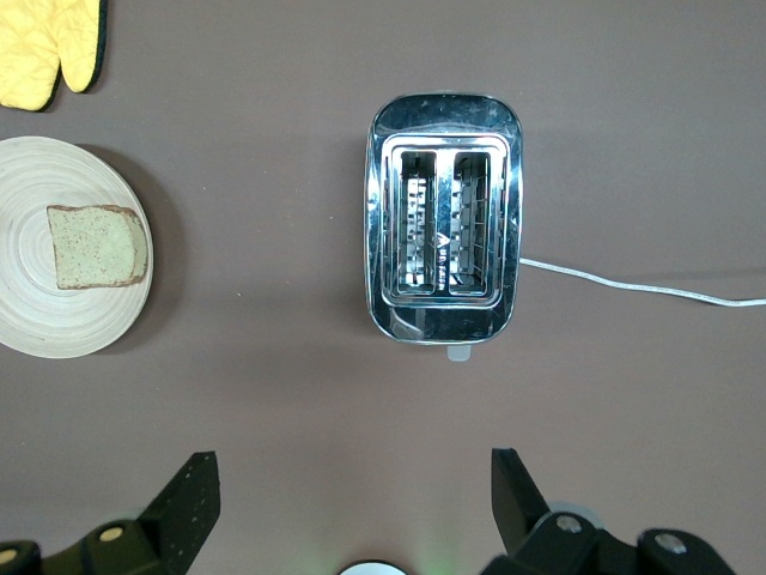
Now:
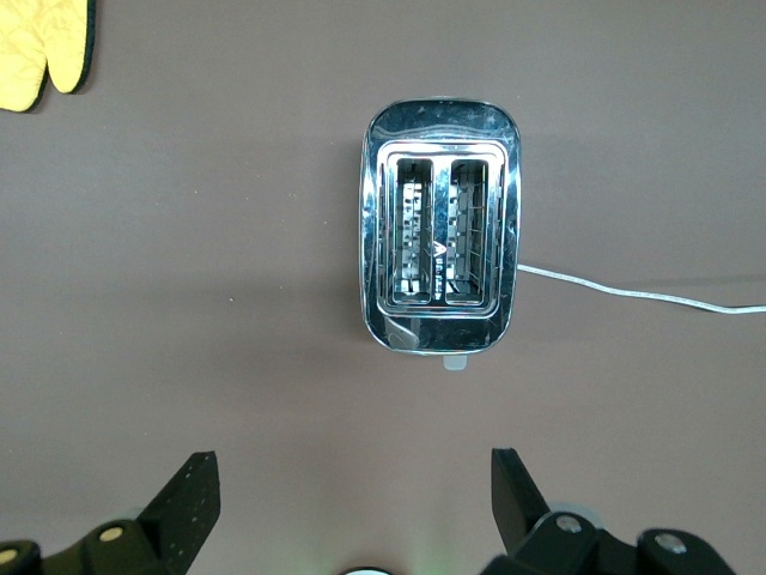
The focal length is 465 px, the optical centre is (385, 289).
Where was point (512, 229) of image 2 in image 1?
[515, 220]
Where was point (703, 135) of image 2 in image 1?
[705, 130]
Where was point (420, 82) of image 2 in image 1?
[424, 78]
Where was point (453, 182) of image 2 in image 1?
[456, 176]
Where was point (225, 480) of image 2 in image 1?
[233, 473]
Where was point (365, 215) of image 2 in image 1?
[370, 207]
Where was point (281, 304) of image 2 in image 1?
[288, 299]
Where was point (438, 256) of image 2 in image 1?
[442, 248]
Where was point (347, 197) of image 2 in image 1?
[353, 192]
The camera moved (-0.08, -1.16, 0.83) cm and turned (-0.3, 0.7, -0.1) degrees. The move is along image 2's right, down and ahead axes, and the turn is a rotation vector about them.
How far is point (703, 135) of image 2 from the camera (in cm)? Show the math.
Match in image 1: (705, 130)
Lens distortion: small
With the camera's turn undone = (705, 130) rotated by (0.3, -0.7, 0.1) degrees = (698, 129)
Shift in y = 129 − 135 = -6 px, too small to triangulate
Depth by eye ≈ 59.5 cm
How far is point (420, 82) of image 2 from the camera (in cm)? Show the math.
Match in image 1: (424, 78)
Lens distortion: small
With the camera's turn undone = (424, 78) rotated by (0.3, -0.7, 0.1) degrees = (419, 75)
Shift in y = 75 − 82 = -7 px, too small to triangulate
Depth by eye ≈ 59.9 cm
